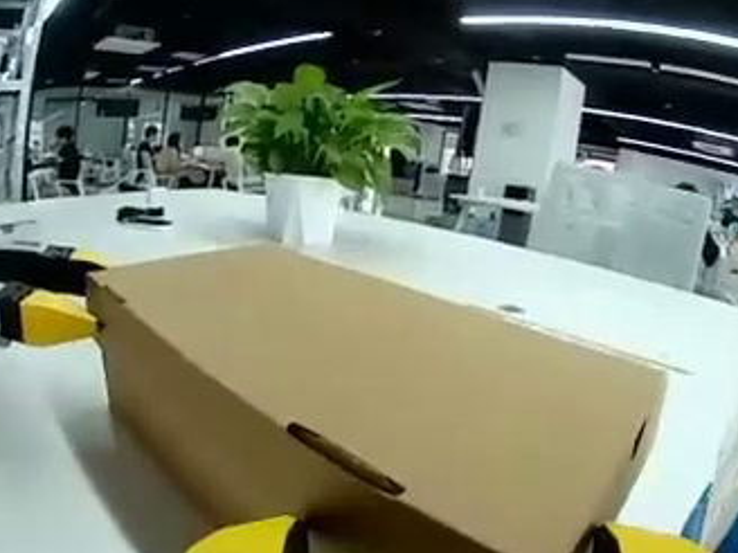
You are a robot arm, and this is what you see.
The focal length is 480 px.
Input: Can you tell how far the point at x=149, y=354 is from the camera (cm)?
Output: 19.1 centimetres
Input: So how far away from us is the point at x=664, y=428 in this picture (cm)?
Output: 31.2 centimetres
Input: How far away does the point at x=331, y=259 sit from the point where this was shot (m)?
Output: 0.784 metres
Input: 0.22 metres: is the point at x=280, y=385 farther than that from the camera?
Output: Nope
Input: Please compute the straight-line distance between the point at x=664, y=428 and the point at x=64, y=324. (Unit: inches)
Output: 16.7 inches
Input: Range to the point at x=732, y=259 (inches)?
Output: 80.0 inches
